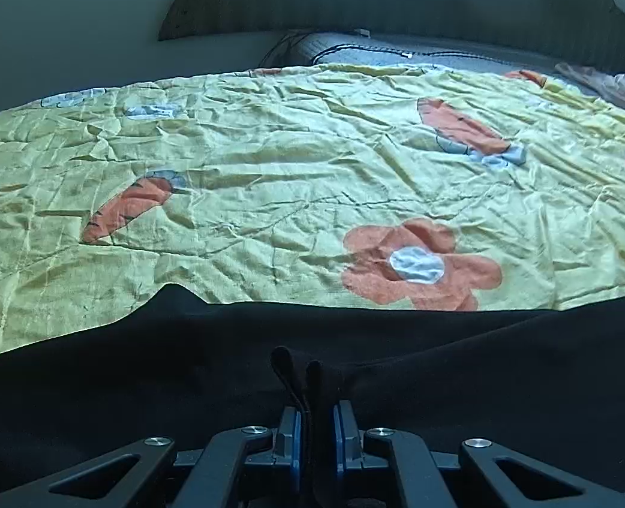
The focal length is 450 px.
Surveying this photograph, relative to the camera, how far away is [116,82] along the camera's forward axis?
1.242 metres

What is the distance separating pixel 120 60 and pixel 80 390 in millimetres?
1339

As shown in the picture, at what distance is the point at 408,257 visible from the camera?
10.60 inches

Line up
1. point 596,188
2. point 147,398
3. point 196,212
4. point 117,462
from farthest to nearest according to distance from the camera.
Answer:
point 596,188 > point 196,212 > point 147,398 > point 117,462

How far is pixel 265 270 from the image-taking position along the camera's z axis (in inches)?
9.99

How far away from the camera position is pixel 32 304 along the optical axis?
220 millimetres

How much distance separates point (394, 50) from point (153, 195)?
0.937m

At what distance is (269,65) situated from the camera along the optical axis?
1.274m

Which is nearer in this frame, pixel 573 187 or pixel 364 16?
pixel 573 187

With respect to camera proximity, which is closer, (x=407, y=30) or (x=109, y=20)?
(x=109, y=20)

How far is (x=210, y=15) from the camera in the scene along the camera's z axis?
1.196m

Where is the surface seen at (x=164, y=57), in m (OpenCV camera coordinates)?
(-0.450, -0.619, 1.241)

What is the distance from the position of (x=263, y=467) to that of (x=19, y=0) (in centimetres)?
152.1

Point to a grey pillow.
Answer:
[409, 52]

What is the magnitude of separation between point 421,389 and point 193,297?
0.368ft

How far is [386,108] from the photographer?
51.9 cm

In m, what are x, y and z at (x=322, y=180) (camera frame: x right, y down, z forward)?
(0.008, -0.058, 0.350)

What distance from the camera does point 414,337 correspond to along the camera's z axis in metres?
0.191
